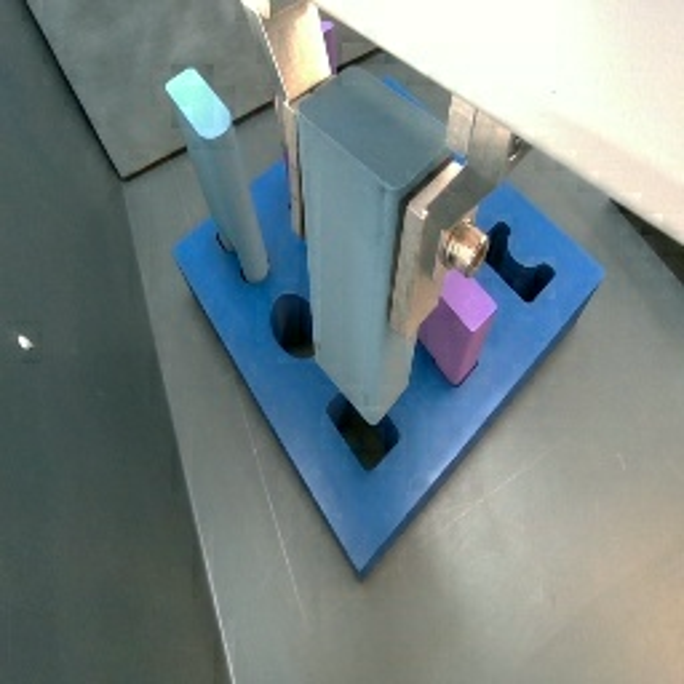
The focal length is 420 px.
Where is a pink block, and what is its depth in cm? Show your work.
Location: (455, 332)
Edge pixels: (438, 364), (477, 288)
Size in the image = sqrt((477 - 438)**2 + (364 - 288)**2) = 85 px
Actual size ~ 4.8 cm
Depth = focal length * actual size / size in the image = 420 * 4.8 / 85 = 23.7 cm
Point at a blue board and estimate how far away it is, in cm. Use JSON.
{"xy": [367, 511], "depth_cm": 24.6}
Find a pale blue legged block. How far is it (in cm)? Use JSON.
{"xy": [204, 121], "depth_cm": 23.1}
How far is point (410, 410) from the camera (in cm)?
26.7
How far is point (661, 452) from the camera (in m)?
0.29
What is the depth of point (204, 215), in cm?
41.0
